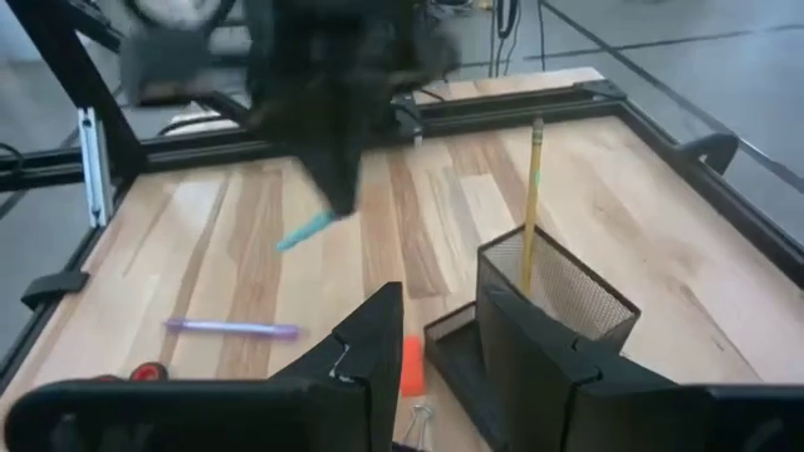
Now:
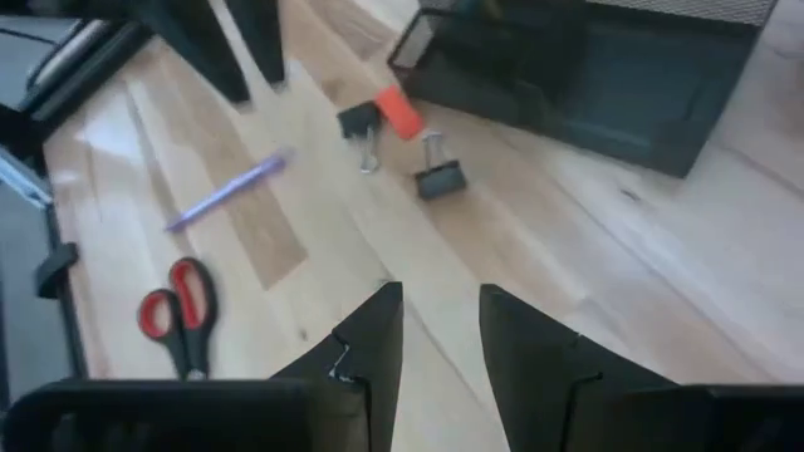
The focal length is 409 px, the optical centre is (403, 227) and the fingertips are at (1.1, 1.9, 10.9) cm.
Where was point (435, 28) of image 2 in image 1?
[477, 315]
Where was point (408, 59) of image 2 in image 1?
[440, 331]
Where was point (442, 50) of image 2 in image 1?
[474, 333]
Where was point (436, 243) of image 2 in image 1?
out of view
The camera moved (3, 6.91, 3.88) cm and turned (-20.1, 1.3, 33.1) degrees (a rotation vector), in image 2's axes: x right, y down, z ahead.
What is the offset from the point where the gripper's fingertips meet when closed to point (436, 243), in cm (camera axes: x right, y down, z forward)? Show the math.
In image 1: out of view, so can't triangulate
Depth by eye ≈ 27.6 cm
Right of the camera = (x − centre x) × depth ÷ focal length = (436 − 403) × 27.6 ÷ 409 = 2.2 cm
Down from the camera = (y − centre y) × depth ÷ focal length = (243 − 227) × 27.6 ÷ 409 = 1.1 cm
Offset = (right, down, depth) − fingertips = (2.2, 1.1, 27.6) − (1.1, 1.9, 10.9) = (1.1, -0.8, 16.7) cm
Would closing now pinch that exact spot? no
